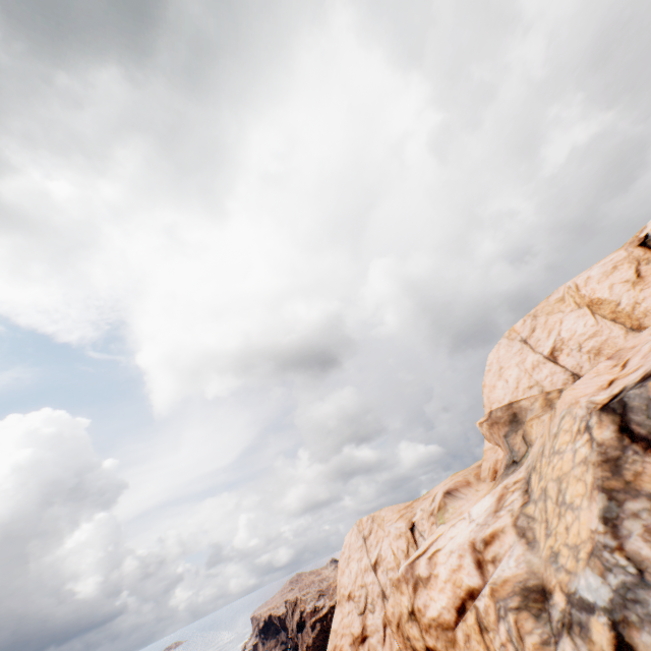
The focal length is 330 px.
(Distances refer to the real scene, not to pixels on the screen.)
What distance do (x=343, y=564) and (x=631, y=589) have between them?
178ft

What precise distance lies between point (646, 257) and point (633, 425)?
2088cm

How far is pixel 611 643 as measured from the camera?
9.12 m

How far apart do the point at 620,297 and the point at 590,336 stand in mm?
4825

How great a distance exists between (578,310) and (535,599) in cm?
2846

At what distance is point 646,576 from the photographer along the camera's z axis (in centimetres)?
919

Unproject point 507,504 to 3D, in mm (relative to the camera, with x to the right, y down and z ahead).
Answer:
(9195, 9041, 16484)

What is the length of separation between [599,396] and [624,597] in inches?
269

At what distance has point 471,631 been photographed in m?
14.4

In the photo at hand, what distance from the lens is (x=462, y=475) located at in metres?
38.0

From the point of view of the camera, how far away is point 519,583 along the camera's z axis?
1298cm

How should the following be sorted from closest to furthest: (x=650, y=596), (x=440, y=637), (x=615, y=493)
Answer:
(x=650, y=596) < (x=615, y=493) < (x=440, y=637)

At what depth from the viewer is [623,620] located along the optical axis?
356 inches

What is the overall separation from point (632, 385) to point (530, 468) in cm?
696

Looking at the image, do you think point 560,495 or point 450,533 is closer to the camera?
point 560,495

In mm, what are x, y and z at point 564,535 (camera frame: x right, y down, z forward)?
(8925, 7860, 12180)

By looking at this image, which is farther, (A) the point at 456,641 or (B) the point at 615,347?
(B) the point at 615,347

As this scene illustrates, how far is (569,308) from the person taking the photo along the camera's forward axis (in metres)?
33.2

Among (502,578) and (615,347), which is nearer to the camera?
(502,578)

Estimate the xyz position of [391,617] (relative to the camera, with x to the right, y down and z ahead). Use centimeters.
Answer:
(389, 1734, 1930)

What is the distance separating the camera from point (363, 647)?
44094 mm

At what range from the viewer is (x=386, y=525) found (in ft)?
145

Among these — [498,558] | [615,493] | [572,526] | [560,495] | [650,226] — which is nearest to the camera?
[615,493]
